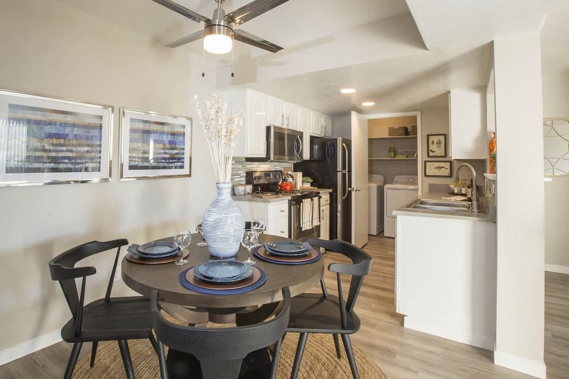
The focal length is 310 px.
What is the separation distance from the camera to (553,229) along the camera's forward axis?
3811mm

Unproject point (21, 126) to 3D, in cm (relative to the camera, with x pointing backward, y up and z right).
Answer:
(-208, 42, -174)

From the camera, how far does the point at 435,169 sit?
5055 millimetres

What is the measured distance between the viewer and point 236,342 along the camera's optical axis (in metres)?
0.91

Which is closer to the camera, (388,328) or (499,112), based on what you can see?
(499,112)

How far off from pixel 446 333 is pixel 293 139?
280 centimetres

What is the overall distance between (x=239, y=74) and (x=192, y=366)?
9.21 ft

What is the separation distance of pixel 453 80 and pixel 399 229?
1.68 meters

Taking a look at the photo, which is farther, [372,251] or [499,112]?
[372,251]

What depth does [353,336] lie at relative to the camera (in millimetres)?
2318

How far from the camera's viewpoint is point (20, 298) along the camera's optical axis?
212cm

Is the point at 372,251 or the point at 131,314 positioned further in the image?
the point at 372,251

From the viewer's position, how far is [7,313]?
206 centimetres

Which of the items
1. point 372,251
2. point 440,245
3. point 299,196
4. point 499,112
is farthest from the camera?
point 372,251

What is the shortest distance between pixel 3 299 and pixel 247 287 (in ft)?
6.17

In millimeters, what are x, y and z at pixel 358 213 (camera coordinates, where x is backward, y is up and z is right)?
(-4809, -368, 1143)

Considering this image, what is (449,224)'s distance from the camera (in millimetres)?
2322

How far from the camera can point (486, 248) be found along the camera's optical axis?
7.22ft

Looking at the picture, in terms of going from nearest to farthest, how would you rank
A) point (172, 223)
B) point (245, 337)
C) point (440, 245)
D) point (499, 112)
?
point (245, 337), point (499, 112), point (440, 245), point (172, 223)

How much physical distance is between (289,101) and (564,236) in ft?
12.3

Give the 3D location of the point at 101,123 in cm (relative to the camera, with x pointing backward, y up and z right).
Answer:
(-251, 53, -147)

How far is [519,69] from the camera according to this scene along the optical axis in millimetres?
1946

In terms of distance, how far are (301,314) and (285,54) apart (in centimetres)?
232
